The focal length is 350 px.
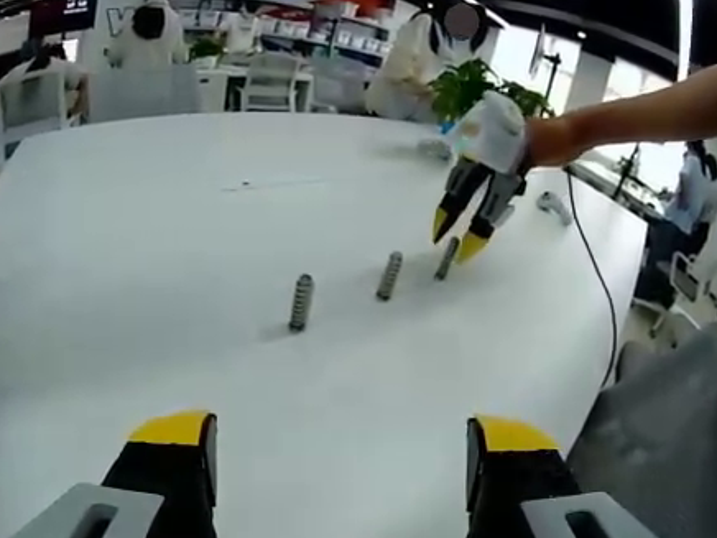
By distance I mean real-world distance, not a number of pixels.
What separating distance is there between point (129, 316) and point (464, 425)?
31.1cm

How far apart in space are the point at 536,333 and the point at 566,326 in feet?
0.229

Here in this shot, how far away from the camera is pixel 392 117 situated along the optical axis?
1.626 metres

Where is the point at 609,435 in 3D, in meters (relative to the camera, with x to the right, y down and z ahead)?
(0.262, 0.175, 0.262)

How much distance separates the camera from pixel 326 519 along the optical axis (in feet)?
0.584

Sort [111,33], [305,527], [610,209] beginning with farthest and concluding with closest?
[111,33], [610,209], [305,527]

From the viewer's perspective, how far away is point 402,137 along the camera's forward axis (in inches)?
46.84

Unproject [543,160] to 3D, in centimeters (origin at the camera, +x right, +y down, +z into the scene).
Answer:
(20.9, -12.0, 33.8)

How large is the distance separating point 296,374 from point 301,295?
0.066m

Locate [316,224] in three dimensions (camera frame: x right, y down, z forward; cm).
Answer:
(-5.9, -6.3, 48.7)

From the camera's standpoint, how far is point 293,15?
4.461m

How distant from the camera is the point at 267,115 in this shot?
105.6cm

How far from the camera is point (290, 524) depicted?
169 millimetres

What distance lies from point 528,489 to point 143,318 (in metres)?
0.316

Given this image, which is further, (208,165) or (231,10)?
(231,10)

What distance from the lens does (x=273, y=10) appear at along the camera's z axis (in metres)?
4.279

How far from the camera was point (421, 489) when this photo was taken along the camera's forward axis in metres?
0.208

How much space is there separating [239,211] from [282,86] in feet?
9.211

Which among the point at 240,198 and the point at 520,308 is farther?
the point at 240,198

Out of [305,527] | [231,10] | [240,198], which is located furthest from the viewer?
[231,10]

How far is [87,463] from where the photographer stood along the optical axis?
0.152 meters

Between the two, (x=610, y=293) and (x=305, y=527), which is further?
(x=610, y=293)

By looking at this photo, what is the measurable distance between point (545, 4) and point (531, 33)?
1.001m
